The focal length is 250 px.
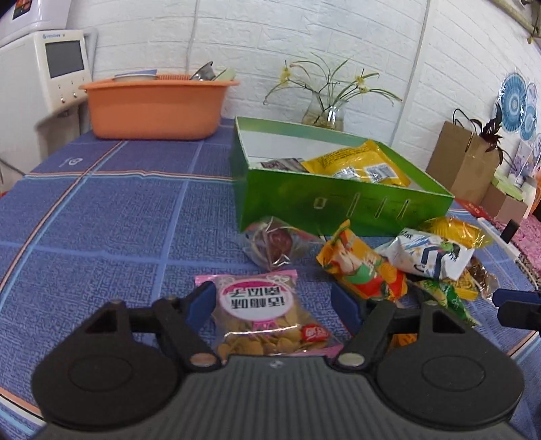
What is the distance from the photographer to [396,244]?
23.7cm

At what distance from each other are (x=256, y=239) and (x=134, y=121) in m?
0.365

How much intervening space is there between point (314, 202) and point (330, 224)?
0.037 metres

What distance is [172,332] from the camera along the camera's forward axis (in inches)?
2.78

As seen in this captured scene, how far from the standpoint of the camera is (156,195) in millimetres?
271

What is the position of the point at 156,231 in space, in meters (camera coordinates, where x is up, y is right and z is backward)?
(-0.006, -0.117, -0.222)

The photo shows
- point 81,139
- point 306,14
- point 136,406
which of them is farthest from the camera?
point 306,14

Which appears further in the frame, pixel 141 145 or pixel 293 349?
pixel 141 145

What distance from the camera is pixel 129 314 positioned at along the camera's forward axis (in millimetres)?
81

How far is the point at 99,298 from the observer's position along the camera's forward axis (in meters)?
0.147

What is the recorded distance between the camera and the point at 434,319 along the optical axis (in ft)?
0.261

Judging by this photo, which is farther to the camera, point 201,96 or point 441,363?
point 201,96

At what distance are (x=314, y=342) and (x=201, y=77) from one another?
17.79 inches

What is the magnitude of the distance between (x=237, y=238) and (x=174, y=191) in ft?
0.366

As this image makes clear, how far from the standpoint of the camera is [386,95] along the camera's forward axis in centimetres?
66.5

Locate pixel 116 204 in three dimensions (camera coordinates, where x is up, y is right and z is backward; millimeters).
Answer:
(23, -182, -241)

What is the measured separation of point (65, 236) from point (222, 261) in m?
0.165

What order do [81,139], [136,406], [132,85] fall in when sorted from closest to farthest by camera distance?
[136,406] → [132,85] → [81,139]

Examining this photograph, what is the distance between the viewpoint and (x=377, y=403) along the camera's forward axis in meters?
0.043

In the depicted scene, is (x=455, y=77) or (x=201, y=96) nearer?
(x=201, y=96)

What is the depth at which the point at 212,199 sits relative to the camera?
0.941 ft

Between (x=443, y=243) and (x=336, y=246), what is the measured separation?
0.124 metres

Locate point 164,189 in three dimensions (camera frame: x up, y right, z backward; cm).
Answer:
(4.4, -14.0, -28.6)
